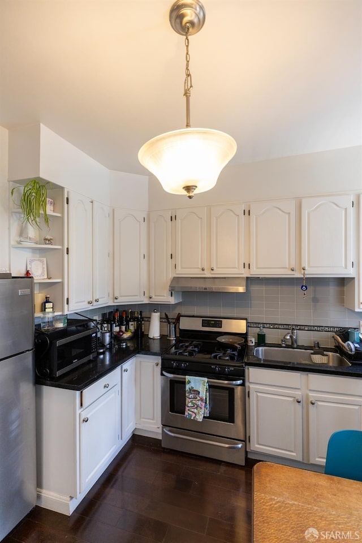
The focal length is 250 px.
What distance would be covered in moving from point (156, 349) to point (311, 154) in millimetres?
2411

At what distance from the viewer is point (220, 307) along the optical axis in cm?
287

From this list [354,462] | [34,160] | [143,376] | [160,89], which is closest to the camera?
[354,462]

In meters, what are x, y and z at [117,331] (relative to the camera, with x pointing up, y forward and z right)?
(-0.68, 2.82, -0.72)

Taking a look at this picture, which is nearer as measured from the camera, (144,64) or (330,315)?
(144,64)

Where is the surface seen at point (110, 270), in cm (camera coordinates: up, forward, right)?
(1, 272, -78)

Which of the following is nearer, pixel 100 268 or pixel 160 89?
pixel 160 89

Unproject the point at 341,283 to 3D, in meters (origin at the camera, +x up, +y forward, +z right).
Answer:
(-0.12, 2.49, 1.61)

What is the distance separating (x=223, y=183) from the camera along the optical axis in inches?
103

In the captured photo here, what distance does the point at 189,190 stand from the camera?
107 centimetres

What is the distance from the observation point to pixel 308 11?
1.08m

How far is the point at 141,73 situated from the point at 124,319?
7.69 ft

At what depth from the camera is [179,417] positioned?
7.59 feet

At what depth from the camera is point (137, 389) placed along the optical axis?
249 centimetres

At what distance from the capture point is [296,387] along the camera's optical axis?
2070 mm

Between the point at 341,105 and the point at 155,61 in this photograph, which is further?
the point at 341,105

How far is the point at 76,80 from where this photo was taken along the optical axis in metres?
1.45

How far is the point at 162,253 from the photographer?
111 inches

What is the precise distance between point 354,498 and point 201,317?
194 centimetres

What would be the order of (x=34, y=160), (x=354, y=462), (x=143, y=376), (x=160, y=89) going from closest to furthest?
(x=354, y=462), (x=160, y=89), (x=34, y=160), (x=143, y=376)

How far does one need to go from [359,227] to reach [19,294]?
9.03ft

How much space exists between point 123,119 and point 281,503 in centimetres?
236

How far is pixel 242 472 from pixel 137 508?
90cm
